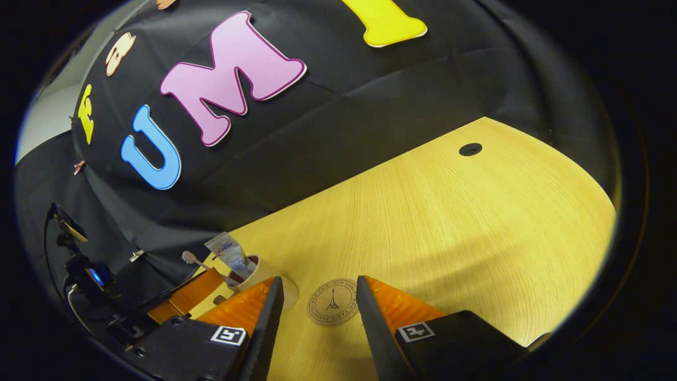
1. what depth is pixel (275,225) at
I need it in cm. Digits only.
57.0
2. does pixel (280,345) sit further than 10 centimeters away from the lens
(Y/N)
Y
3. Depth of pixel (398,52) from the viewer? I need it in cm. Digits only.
34.1
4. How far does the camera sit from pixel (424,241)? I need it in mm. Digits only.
250
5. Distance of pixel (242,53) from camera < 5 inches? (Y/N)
N
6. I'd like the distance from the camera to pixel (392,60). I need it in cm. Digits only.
35.6
